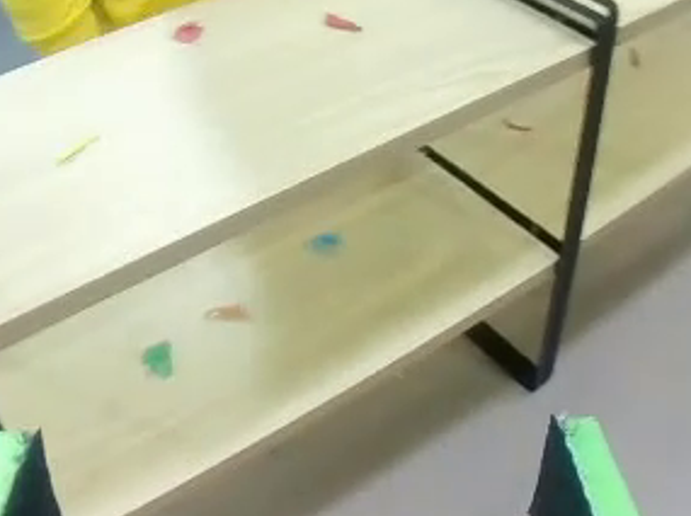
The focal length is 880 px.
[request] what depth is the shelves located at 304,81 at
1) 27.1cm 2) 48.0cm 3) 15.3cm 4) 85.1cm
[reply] 2
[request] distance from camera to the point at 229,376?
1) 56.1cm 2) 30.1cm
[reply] 1
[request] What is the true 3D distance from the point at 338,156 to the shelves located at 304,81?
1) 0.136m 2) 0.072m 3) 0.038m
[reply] 2
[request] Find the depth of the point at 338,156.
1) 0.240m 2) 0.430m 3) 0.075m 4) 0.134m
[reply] 2
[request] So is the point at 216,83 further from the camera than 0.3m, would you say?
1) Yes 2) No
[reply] 1
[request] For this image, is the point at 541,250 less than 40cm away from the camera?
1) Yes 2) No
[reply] 2
